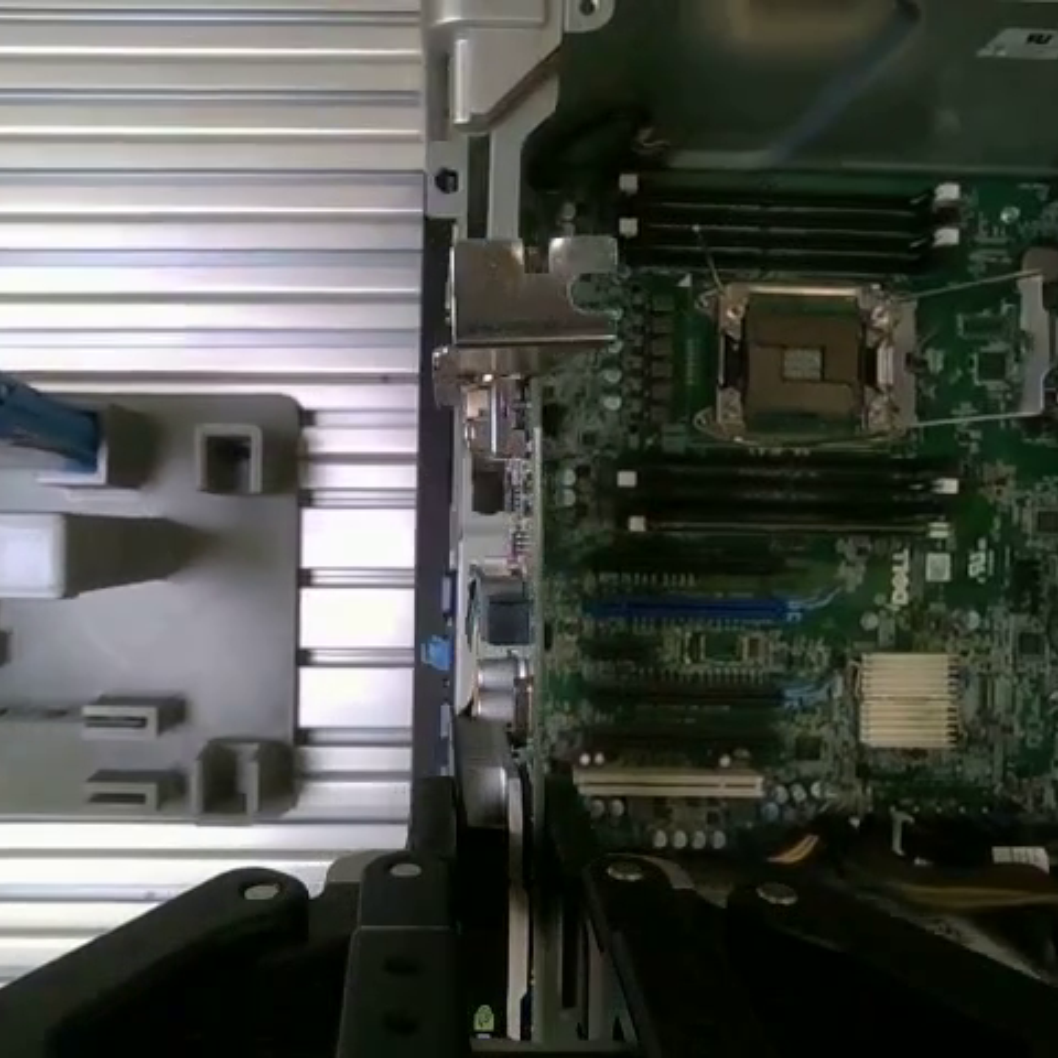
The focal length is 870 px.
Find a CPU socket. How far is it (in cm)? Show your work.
Location: (812, 362)
Endpoints: (719, 361), (907, 361)
Apparent size = 907 - 719 = 188 px
Actual size: about 8.5 cm
Distance = focal length * actual size / apparent size = 870 * 8.5 / 188 = 39.3 cm
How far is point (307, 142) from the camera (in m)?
0.43
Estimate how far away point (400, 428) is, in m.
0.43
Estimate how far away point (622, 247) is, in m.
0.40
